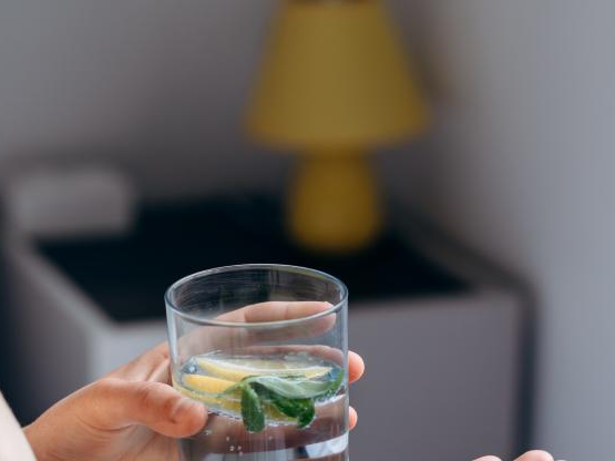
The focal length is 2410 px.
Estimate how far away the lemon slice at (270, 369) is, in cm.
136.6
